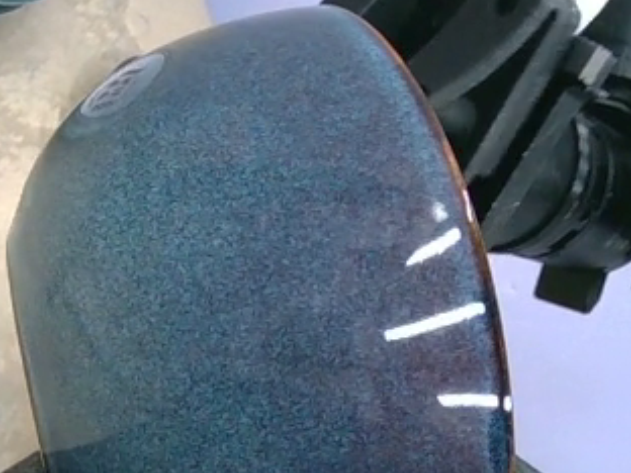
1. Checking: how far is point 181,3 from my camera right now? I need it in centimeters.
59 centimeters, roughly.
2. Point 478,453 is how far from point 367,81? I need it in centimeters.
They're about 6 centimeters apart.
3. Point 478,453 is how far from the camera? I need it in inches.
4 inches.
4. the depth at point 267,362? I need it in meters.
Maybe 0.11 meters.
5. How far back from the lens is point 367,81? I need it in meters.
Point 367,81 sits about 0.13 meters away.
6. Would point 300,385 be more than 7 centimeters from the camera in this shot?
Yes.
